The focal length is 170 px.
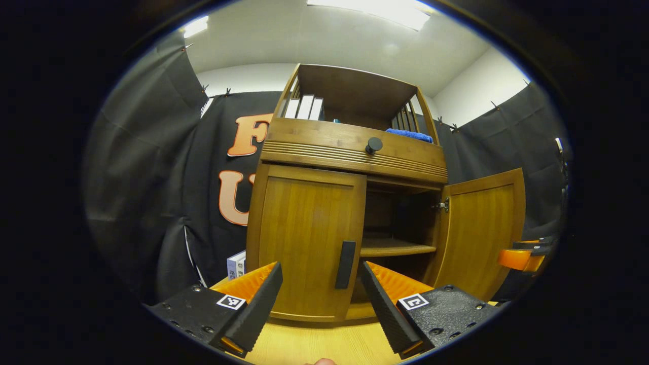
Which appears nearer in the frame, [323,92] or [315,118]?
[315,118]

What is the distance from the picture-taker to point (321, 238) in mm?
360

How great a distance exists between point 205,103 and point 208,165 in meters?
0.557

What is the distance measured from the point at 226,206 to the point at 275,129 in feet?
1.890

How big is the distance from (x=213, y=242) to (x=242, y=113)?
2.912 ft

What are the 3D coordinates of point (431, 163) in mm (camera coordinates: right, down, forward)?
(327, -72, 404)

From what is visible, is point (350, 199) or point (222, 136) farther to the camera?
point (222, 136)

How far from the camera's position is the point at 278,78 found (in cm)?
119.4

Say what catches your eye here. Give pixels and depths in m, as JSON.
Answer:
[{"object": "shoe cabinet", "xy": [350, 146], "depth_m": 0.399}]

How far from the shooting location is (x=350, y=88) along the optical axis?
2.239 feet

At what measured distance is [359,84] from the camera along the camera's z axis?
25.32 inches

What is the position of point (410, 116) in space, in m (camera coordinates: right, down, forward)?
(0.462, -0.403, 0.690)

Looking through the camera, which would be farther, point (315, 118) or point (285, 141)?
point (315, 118)

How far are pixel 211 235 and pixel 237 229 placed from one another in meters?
0.190

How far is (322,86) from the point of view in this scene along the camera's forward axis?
2.254 ft

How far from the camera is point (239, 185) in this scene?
2.459 feet

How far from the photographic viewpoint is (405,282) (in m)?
0.093

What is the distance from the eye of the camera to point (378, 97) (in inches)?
27.78
